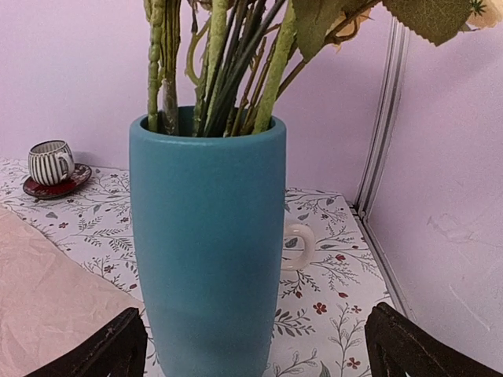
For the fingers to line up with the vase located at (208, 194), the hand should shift 1.7 cm left.
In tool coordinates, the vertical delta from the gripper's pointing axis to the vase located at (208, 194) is 4.4 cm up.
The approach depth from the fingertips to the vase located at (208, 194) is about 2.3 cm.
